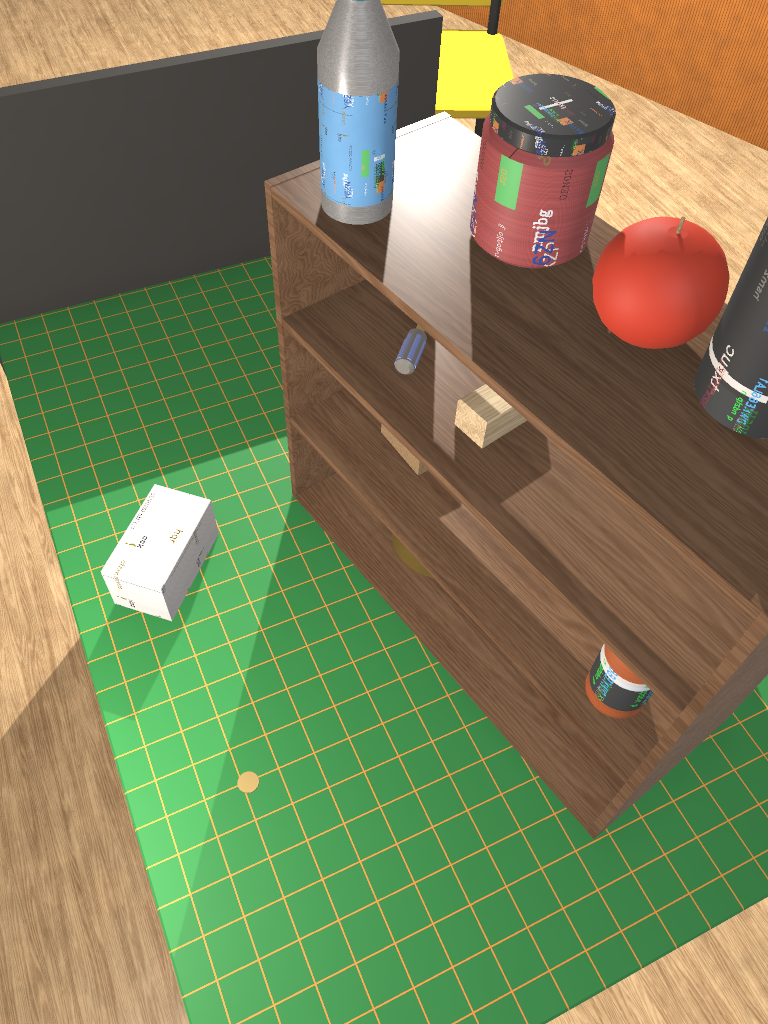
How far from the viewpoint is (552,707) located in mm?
830

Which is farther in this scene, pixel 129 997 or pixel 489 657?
pixel 129 997

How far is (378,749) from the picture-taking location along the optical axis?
31.82 inches

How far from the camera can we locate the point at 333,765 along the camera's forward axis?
0.797 metres

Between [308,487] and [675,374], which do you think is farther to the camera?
[308,487]

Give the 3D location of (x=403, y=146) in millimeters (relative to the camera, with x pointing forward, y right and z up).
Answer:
(696, 16, 302)

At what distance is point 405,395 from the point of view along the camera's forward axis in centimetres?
71.0

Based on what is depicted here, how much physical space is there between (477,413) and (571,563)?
0.138 m

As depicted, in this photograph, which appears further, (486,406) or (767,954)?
(767,954)

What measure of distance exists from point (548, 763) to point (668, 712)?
15.1 centimetres

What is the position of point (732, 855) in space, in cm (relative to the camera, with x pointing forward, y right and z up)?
(76.1, 31.5, -31.0)

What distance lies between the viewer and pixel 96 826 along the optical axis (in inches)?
58.45

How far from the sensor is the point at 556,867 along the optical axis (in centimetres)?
75.0

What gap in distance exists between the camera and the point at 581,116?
1.769 ft

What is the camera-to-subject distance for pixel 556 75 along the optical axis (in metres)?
0.570

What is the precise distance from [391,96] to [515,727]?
562mm

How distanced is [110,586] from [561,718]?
47.2 centimetres
